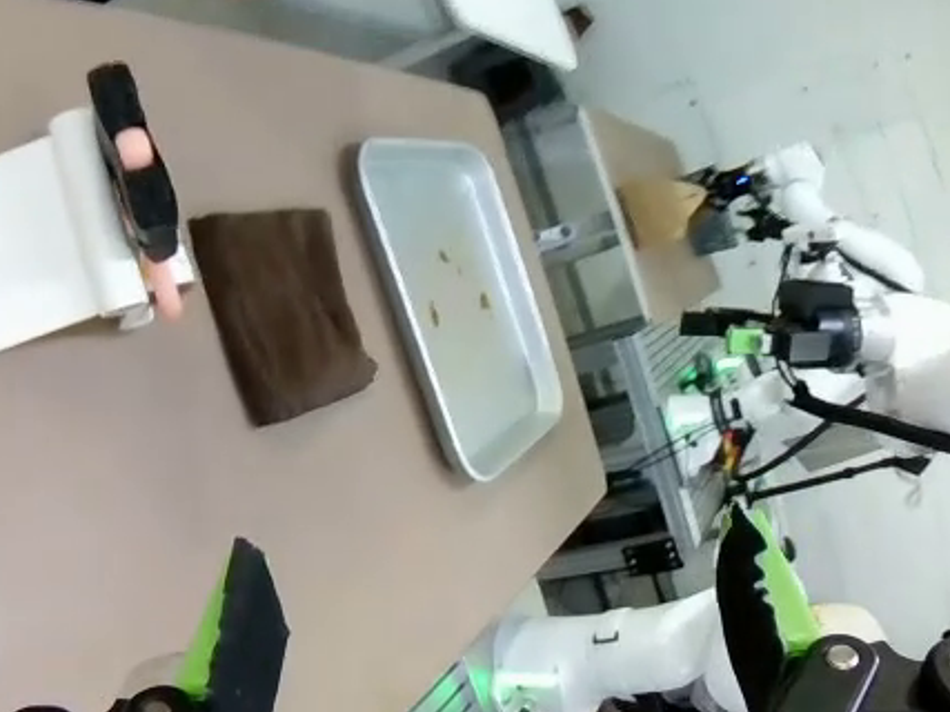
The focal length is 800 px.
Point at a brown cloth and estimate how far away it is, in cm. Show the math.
Pixel: (268, 265)
Opposite edges: (254, 214), (315, 408)
Size in pixels = √((315 - 254)² + (408 - 214)²) = 203 px
Real size ≈ 16.0 cm
Depth = focal length · real size / size in pixels = 800 · 16.0 / 203 = 63.1 cm
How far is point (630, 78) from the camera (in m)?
4.22
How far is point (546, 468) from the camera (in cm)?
98.6
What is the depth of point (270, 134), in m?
0.68
